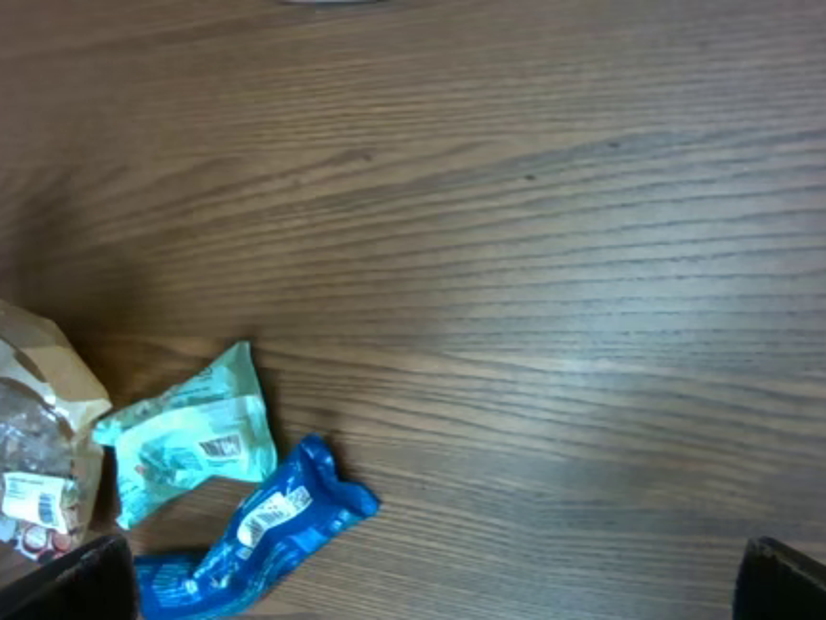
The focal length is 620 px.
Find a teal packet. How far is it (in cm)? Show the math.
Pixel: (190, 437)
Edge pixels: (117, 458), (265, 407)
Span in the image = sqrt((265 - 117)^2 + (458 - 407)^2) = 157 px
Physical span ≈ 9.7 cm
Depth = focal length * physical span / span in the image = 620 * 9.7 / 157 = 38.3 cm
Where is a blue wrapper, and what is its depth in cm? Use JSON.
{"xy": [197, 590], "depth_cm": 35.0}
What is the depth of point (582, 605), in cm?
32.7
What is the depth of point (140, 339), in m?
0.429
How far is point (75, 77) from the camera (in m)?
0.457
